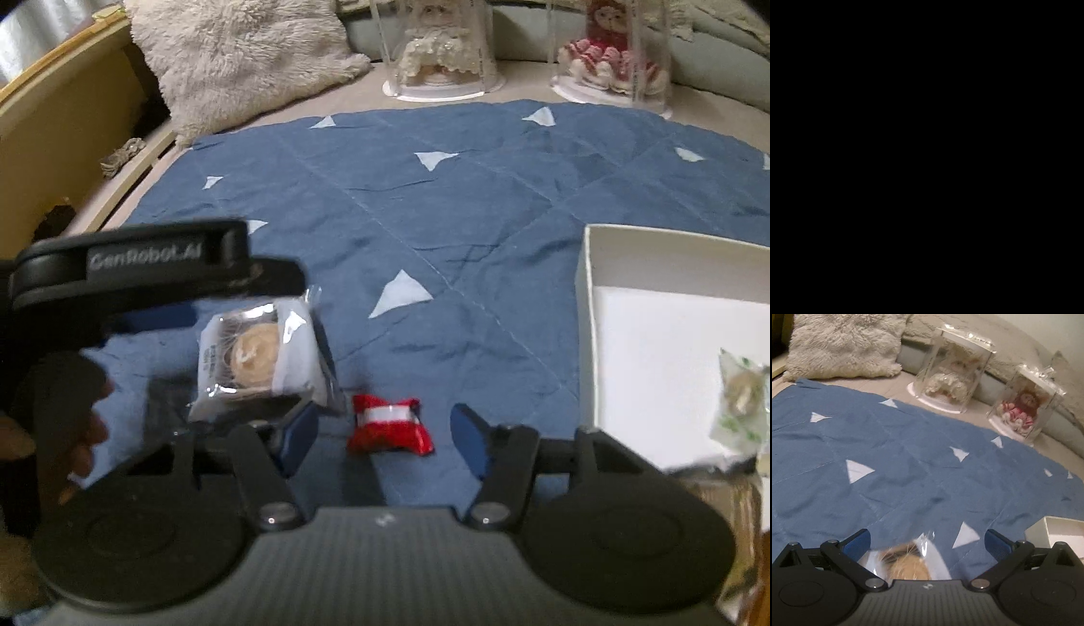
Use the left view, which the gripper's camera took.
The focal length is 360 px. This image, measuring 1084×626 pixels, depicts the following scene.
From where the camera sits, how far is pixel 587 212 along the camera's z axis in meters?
0.23

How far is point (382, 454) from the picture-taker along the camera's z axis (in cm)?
18.4

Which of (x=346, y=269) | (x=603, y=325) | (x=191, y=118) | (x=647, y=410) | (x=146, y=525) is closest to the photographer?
(x=146, y=525)

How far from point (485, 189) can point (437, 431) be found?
19.2cm

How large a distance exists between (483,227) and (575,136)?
0.17 m

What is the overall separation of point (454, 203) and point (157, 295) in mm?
227

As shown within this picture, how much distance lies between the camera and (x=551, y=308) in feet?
0.66

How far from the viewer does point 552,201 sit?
0.786 ft

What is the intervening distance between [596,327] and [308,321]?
17.4cm

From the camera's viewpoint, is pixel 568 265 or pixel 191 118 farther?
pixel 191 118

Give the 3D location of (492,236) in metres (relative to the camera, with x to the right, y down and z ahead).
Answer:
(0.075, -0.064, 0.240)

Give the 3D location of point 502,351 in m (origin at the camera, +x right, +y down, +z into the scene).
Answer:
(0.067, 0.014, 0.197)

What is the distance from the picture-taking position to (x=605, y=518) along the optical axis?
0.158 ft

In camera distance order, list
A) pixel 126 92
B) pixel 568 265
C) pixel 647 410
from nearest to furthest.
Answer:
pixel 647 410, pixel 568 265, pixel 126 92

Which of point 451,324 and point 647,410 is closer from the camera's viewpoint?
point 647,410

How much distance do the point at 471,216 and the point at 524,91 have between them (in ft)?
1.09

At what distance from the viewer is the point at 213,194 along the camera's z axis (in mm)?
347

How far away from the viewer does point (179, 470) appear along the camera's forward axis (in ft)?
0.21

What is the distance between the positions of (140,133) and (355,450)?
866mm

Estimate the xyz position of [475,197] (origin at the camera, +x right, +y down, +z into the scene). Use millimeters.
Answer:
(71, -101, 263)

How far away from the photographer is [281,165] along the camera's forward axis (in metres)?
0.35

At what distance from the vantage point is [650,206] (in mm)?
215

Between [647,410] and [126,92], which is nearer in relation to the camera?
[647,410]
